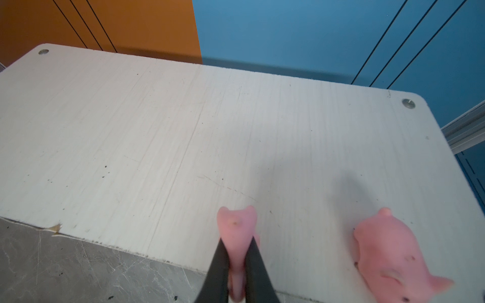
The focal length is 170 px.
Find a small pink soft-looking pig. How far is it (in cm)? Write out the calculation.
Location: (391, 265)
Edge pixels: (367, 285), (418, 244)
Apparent span = √((418 - 367)² + (285 - 244)²) = 65 px
Real span ≈ 3.5 cm
Distance from the camera = focal length × real span / apparent span = 170 × 3.5 / 65 = 9.2 cm
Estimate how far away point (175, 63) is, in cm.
22.0
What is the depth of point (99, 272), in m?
0.397
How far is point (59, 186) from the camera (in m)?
0.138
